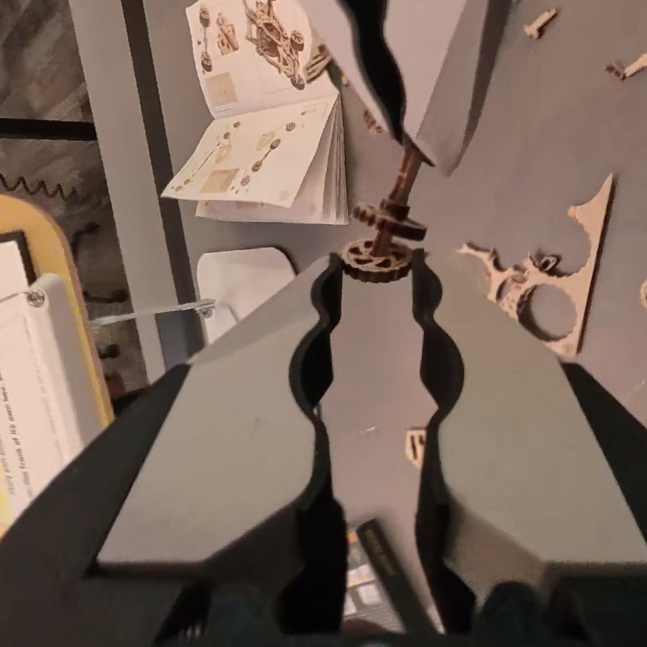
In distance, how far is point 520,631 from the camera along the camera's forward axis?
0.054 m

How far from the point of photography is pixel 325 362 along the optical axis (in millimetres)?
108

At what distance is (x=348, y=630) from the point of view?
1.486 ft

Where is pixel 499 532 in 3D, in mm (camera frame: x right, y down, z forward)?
(22, 26, 64)

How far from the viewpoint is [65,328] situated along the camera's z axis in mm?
370

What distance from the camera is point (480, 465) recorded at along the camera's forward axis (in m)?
0.073

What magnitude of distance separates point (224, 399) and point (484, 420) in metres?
0.042

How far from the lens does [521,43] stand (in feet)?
0.827

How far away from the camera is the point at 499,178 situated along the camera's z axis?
27.8cm

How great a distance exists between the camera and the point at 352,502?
0.452 metres

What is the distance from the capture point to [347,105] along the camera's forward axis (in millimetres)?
354

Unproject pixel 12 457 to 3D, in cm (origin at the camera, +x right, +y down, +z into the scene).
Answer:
(-21.1, 9.2, 39.1)

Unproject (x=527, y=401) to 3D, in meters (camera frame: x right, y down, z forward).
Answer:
(0.034, 0.013, 0.083)
